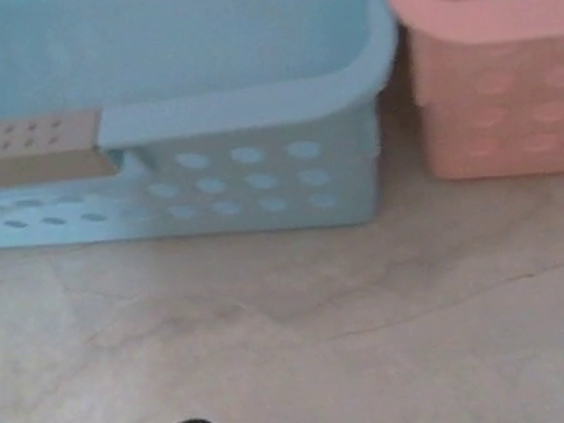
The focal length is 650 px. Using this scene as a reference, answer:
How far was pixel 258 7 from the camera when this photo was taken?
258 mm

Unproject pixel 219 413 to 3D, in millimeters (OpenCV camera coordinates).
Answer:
(-19, 61, 192)

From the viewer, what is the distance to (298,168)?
0.172m

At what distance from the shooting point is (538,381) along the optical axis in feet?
0.587

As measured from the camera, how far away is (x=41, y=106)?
0.856 ft

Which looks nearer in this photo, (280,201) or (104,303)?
(280,201)

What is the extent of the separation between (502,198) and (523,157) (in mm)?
19

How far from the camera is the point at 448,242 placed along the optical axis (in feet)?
0.662

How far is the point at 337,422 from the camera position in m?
0.184

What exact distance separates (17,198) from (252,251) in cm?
7.6

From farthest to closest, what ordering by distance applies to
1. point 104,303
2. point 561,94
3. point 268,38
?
1. point 268,38
2. point 104,303
3. point 561,94

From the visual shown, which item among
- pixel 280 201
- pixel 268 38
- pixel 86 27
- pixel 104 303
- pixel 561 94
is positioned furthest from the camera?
pixel 86 27

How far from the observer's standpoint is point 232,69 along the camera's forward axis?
0.248 metres

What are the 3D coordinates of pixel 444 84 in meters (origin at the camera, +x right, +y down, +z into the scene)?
(0.037, -0.029, 0.157)

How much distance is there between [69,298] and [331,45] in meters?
0.131

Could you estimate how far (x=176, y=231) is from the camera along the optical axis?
214 mm

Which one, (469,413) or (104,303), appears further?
(104,303)

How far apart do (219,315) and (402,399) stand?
62 millimetres

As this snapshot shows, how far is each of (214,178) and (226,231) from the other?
38 mm

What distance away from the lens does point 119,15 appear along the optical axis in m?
0.274

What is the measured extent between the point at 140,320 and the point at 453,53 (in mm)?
128

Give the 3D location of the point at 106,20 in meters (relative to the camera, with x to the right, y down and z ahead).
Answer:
(-0.075, -0.081, 0.275)
